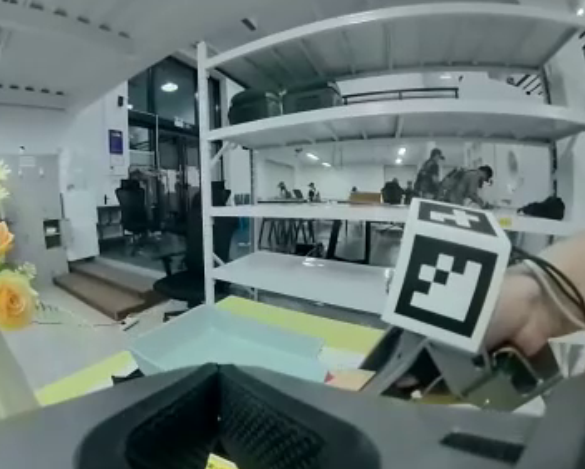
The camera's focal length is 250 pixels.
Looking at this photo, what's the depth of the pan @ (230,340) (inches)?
14 in
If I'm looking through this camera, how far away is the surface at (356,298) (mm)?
1182 mm
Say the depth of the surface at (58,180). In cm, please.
241 cm
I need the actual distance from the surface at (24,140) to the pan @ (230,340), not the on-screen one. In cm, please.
425 cm
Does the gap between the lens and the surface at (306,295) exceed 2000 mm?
no
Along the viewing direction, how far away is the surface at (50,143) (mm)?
2472 mm
